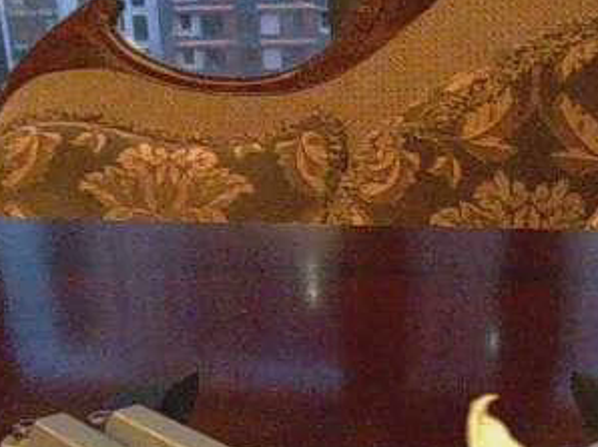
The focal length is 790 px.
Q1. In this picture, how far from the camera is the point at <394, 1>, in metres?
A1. It's roughly 1.526 m from the lens.

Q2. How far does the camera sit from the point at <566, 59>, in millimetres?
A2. The depth is 1226 mm.

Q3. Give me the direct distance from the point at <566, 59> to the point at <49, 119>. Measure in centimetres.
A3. Somewhere around 95.1 cm.

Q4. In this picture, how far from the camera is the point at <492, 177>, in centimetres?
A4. Depth: 127.5 cm.

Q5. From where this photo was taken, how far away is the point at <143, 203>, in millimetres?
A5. That's 1441 mm.

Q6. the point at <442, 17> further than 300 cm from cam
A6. No.

